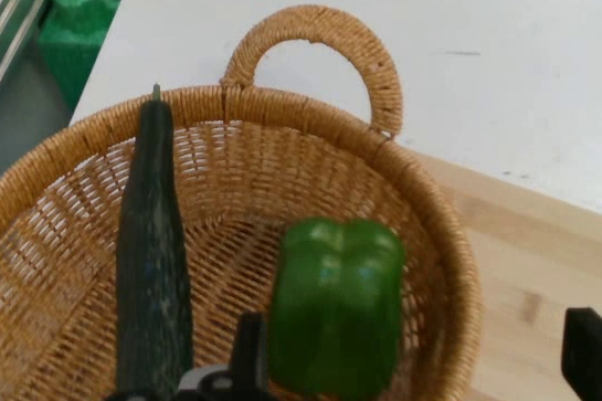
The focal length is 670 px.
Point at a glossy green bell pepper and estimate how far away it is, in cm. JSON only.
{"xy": [336, 301], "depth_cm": 30.1}
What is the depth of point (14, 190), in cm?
36.3
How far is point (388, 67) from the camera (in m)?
0.342
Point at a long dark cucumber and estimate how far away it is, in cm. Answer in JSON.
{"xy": [155, 317], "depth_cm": 30.0}
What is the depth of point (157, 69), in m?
0.536
